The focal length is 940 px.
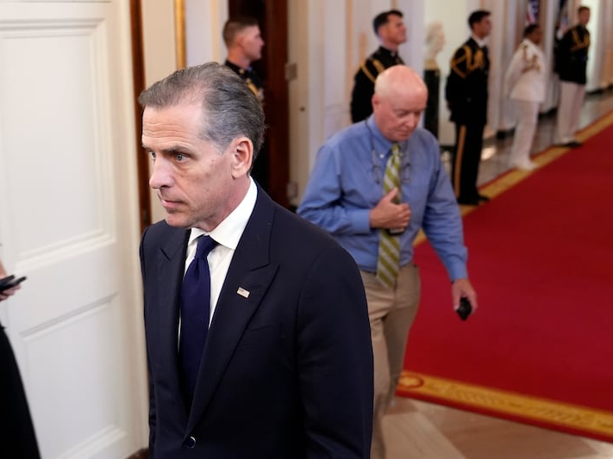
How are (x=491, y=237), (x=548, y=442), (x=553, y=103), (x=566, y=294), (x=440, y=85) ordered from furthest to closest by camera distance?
1. (x=553, y=103)
2. (x=440, y=85)
3. (x=491, y=237)
4. (x=566, y=294)
5. (x=548, y=442)

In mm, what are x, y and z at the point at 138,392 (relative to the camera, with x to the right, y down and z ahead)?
(-736, 713, 4111)

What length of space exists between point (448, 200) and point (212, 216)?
2.10 meters

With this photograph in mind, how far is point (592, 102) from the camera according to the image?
65.2 feet

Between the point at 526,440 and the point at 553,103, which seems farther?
the point at 553,103

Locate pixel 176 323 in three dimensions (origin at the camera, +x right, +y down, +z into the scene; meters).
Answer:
(-0.28, 0.20, 2.01)

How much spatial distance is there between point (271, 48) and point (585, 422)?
451 centimetres

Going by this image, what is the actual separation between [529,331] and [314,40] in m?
3.59

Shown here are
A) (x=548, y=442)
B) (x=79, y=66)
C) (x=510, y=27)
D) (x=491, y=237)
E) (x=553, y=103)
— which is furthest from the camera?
(x=553, y=103)

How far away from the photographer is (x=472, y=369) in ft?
17.6

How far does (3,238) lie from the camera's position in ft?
10.8

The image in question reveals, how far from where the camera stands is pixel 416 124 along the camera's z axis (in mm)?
3712

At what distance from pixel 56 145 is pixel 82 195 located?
250 millimetres

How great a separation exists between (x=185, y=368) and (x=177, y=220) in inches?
13.6

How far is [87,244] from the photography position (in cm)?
371

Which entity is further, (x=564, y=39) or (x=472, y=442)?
(x=564, y=39)

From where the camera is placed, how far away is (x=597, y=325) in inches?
238

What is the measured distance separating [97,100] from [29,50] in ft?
1.32

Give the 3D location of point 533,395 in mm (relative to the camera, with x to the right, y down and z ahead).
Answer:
(1214, 891, 5015)

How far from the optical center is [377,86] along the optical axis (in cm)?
369

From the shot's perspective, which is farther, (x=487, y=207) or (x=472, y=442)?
(x=487, y=207)

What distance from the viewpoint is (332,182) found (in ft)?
12.2

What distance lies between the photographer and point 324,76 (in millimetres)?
8593
